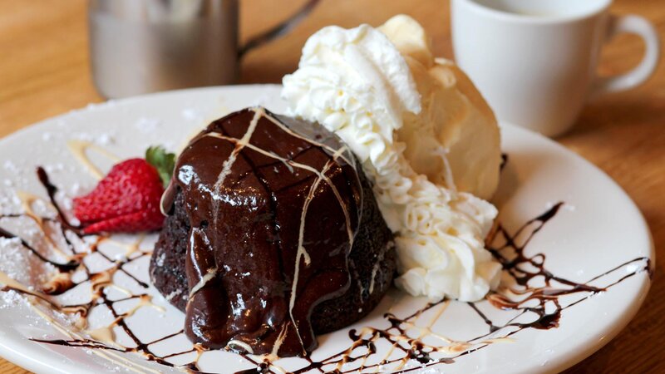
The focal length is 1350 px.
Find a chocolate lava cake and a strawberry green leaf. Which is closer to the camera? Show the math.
Chocolate lava cake: at (269, 237), depth ≈ 45.3 cm
Strawberry green leaf: at (161, 162), depth ≈ 53.5 cm
Comparison: 45.3 < 53.5
Closer to the camera: chocolate lava cake
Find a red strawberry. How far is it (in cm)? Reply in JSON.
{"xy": [127, 196], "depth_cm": 51.8}
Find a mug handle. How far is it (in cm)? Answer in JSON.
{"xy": [646, 61], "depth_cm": 62.3}
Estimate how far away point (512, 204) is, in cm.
53.2
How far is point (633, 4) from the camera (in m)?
0.782
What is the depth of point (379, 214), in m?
0.487
